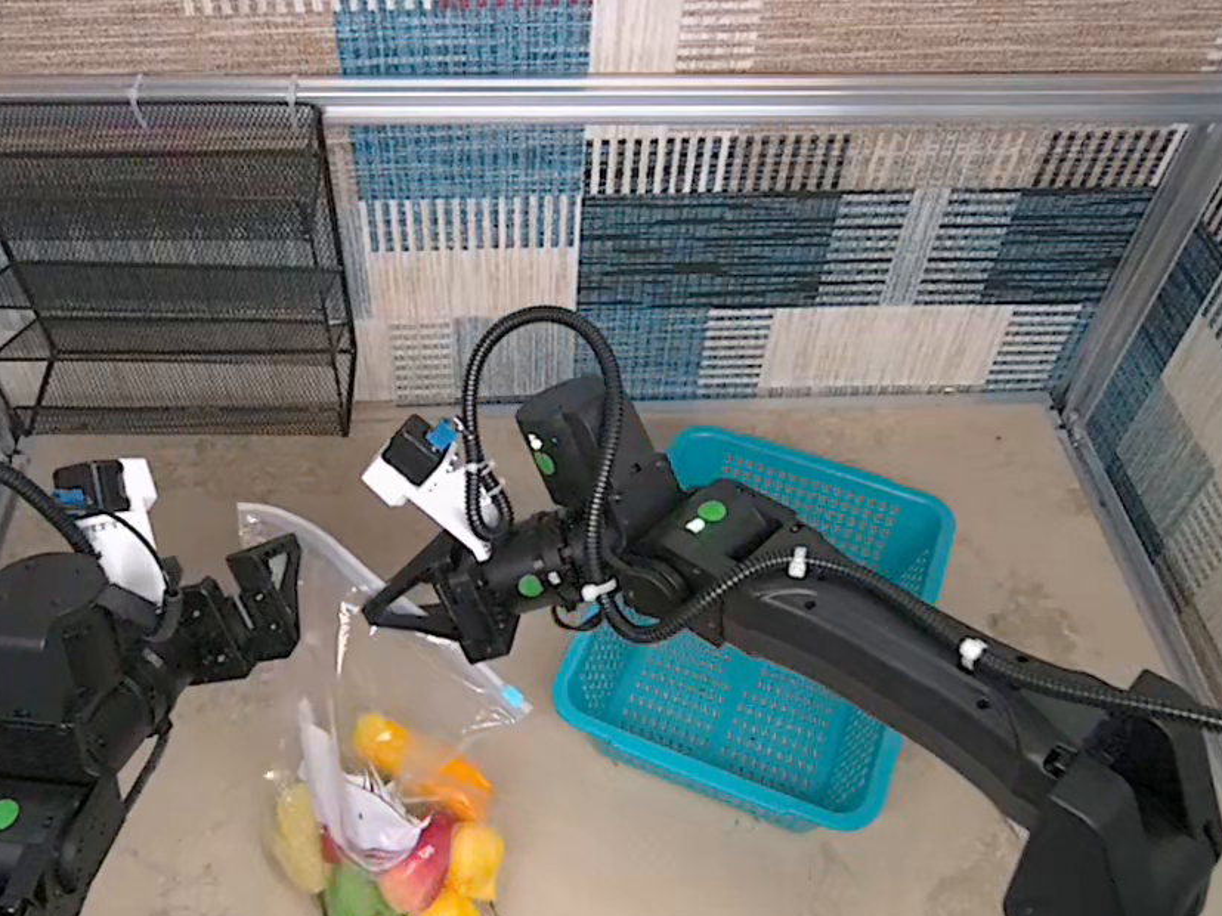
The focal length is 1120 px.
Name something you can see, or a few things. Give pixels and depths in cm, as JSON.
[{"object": "black wire mesh shelf", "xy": [93, 251], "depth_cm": 110.3}]
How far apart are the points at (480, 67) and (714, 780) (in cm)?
62.2
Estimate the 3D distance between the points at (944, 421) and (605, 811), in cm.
60.9
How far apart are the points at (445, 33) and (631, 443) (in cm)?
48.6
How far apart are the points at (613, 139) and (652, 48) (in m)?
0.093
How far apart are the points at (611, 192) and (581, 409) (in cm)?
51.9
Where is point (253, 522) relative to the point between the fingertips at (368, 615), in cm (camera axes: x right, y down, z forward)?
-8.8, -6.2, 5.0
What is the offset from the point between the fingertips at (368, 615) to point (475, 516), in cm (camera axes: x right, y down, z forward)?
7.3, -6.6, -7.2
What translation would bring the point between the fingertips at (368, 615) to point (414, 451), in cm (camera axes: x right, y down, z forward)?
3.7, -10.5, -8.0
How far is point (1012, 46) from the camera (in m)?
0.954
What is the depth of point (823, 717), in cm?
99.4
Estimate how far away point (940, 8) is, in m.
0.925
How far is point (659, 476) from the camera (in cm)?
64.8
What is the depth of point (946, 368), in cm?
124.2
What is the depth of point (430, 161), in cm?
103.6
